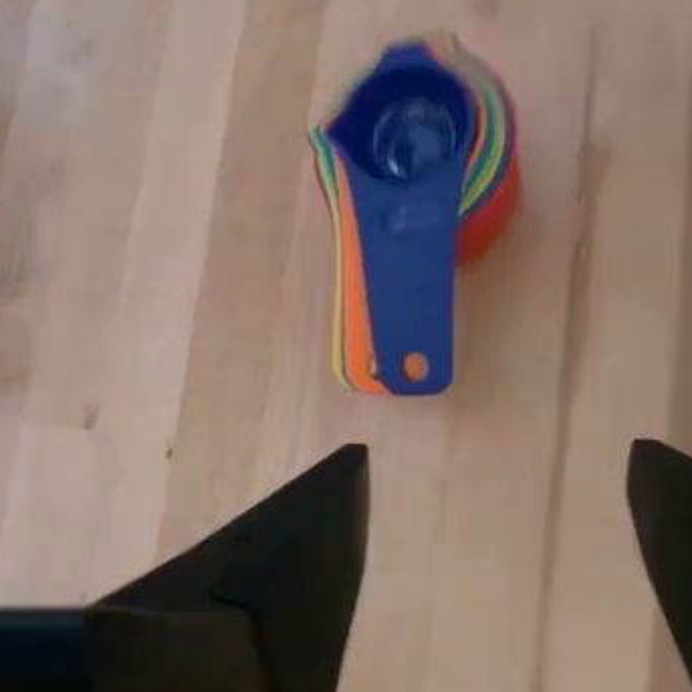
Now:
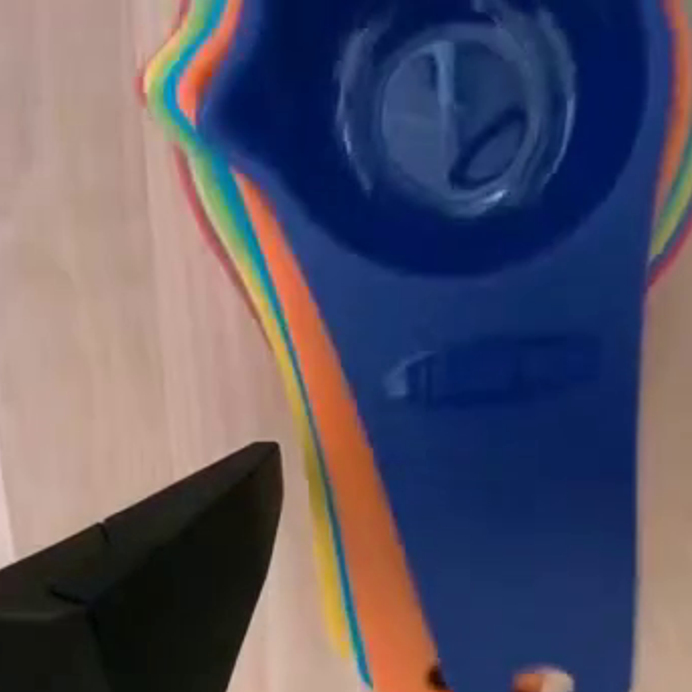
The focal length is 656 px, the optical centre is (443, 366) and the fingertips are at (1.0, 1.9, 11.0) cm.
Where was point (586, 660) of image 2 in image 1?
[434, 355]
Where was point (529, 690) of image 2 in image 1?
[412, 369]
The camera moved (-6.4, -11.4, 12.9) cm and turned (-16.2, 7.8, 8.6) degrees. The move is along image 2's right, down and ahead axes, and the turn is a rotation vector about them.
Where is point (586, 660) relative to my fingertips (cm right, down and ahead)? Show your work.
In image 1: (434, 355)
Lens distortion: small
Without the rotation = (434, 355) rotated by (16.2, -7.8, -8.6) degrees = (325, 171)
Shift in y = 171 - 660 = -489 px
Pixels from centre = 171 - 366 = -195 px
Depth = (focal length · move down - pixels from centre · move ahead) / shift = (656 · (-11.4) - (-195) · 12.9) / (-489) = (-7478.4 - (-2515.5)) / (-489) = -4962.9 / (-489) = 10.1 cm
Right of the camera = (x - centre x) · depth / focal length = (586 - 443) · 10.1 / 656 = 2.2 cm
Down from the camera = (y - centre y) · depth / focal length = (660 - 366) · 10.1 / 656 = 4.5 cm
From the fingertips = (right, down, depth) - fingertips = (2.2, 4.5, 10.1) - (1.0, 1.9, 11.0) = (1.2, 2.6, -0.9) cm
Between the fingers? no
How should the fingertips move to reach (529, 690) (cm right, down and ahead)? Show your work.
In image 1: (412, 369)
Lens distortion: small
Without the rotation = (412, 369) rotated by (16.2, -7.8, -8.6) degrees = (304, 190)
Shift in y = 190 - 690 = -500 px
Pixels from centre = 190 - 366 = -176 px
Depth = (focal length · move down - pixels from centre · move ahead) / shift = (656 · (-11.4) - (-176) · 12.9) / (-500) = (-7478.4 - (-2270.4)) / (-500) = -5208 / (-500) = 10.4 cm
Right of the camera = (x - centre x) · depth / focal length = (529 - 443) · 10.4 / 656 = 1.4 cm
Down from the camera = (y - centre y) · depth / focal length = (690 - 366) · 10.4 / 656 = 5.1 cm
From the fingertips = (right, down, depth) - fingertips = (1.4, 5.1, 10.4) - (1.0, 1.9, 11.0) = (0.4, 3.2, -0.6) cm
Between the fingers? no
